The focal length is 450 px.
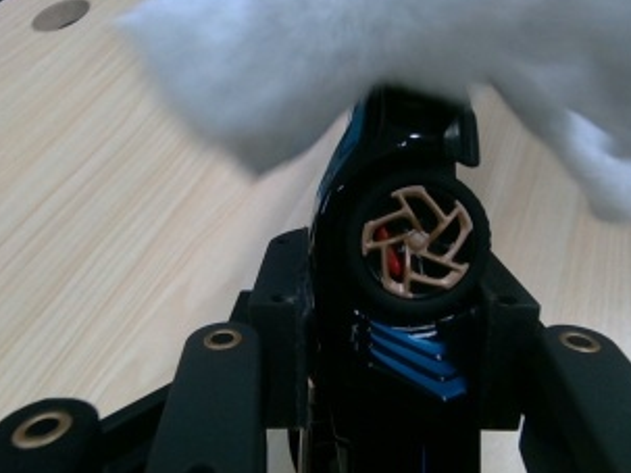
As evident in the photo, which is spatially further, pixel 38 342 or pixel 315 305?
pixel 38 342

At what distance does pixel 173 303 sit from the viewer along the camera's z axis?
0.208 meters

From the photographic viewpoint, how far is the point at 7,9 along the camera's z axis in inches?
15.98

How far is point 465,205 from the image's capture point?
0.245 ft

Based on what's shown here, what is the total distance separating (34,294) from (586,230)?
0.259m

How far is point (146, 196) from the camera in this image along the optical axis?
248 millimetres

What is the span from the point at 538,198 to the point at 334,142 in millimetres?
107

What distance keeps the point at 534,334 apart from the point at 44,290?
227mm

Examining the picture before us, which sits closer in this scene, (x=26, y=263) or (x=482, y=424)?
(x=482, y=424)

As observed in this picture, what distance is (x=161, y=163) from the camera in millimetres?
260

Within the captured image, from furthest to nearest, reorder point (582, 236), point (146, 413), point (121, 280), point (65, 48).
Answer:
point (65, 48), point (121, 280), point (582, 236), point (146, 413)

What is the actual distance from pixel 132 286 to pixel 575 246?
0.201m

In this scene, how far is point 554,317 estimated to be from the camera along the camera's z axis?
174mm

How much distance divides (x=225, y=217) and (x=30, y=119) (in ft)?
0.578

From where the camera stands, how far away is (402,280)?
0.076 m

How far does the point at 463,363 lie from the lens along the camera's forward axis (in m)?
0.073

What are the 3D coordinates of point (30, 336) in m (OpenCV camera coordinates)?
(-0.130, 0.046, 0.211)

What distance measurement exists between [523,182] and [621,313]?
0.237 feet

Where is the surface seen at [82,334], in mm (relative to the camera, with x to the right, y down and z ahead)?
(-105, 44, 207)

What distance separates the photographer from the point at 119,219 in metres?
0.242

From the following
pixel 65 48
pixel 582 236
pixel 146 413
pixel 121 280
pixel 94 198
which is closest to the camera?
pixel 146 413

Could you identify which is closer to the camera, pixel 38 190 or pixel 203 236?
pixel 203 236

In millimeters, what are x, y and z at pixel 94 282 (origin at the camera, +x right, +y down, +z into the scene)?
(-106, 22, 222)
